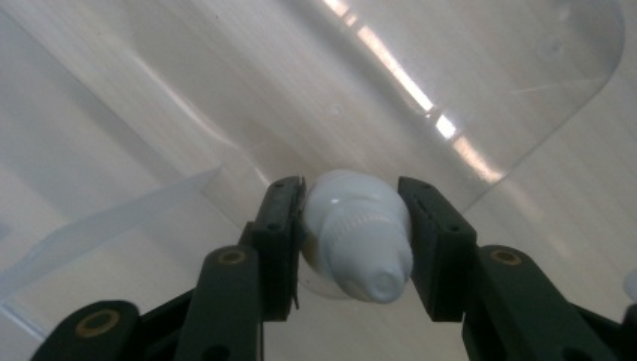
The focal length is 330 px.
Operator: Give me the width of the small white bottle at [356, 250], please. I need it in inches.
Robot: 1.0 inches.
Operator: What is the distance between the camera and the small white bottle at [356, 250]? I need it in inches.
Robot: 2.8 inches.
